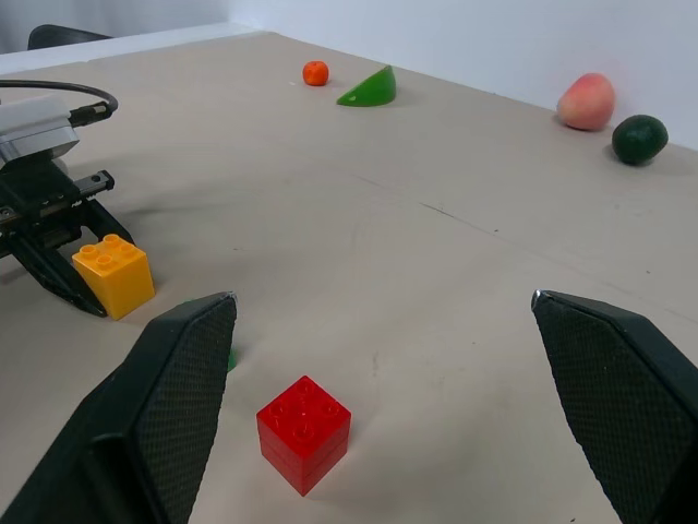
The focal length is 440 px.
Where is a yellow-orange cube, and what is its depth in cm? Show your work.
Pixel: (112, 266)
Edges: (98, 243), (141, 304)
Size in the image = √((141 - 98)² + (304 - 243)²) = 75 px
True size ≈ 4.5 cm
Depth = focal length · true size / size in the image = 440 · 4.5 / 75 = 26.4 cm
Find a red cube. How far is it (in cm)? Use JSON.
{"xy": [303, 425], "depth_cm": 18.6}
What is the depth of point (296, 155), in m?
0.47
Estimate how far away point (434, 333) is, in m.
0.28
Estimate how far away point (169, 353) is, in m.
0.07
